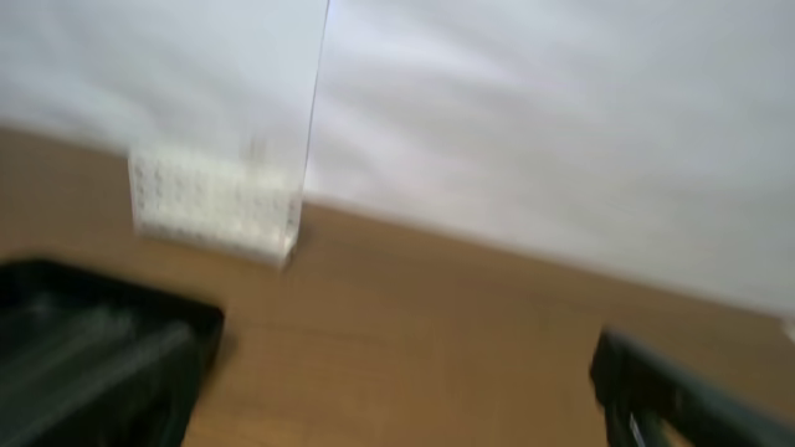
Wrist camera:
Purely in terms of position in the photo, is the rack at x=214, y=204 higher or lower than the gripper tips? Higher.
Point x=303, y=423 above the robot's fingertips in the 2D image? No.
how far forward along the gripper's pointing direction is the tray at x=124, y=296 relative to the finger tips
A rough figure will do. About 19 cm.
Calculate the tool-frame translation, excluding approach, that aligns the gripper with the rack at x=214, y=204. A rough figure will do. 21 cm left, 12 cm down.
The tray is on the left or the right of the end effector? Left.
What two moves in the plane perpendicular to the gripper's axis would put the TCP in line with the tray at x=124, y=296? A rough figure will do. 22 cm left, 13 cm down.
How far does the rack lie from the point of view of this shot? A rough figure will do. About 45 cm.
